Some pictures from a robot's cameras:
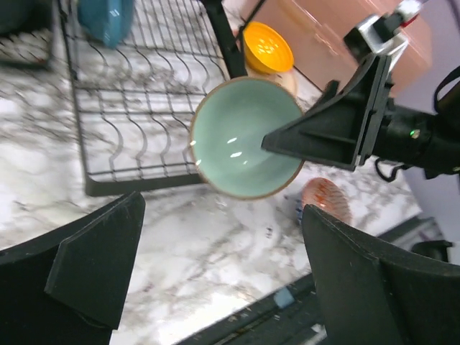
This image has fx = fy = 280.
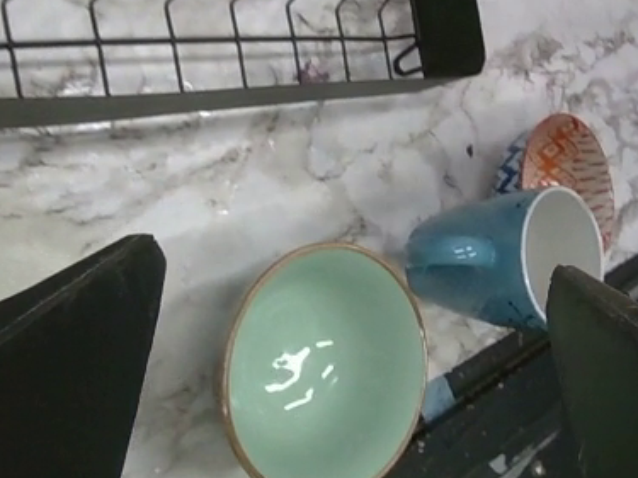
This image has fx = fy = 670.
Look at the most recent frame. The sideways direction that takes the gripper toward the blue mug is right.
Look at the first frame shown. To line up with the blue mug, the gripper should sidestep left.
